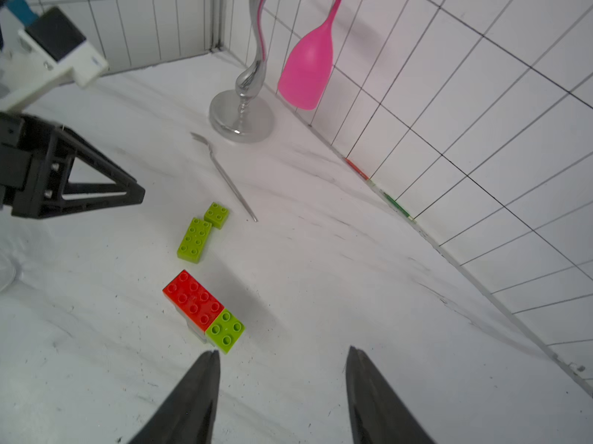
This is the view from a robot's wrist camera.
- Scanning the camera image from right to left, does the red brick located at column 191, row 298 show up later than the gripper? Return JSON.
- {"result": "yes"}
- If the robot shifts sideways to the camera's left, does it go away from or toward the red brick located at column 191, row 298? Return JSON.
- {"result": "toward"}
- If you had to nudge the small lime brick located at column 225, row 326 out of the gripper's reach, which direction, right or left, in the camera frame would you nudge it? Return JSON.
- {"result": "left"}
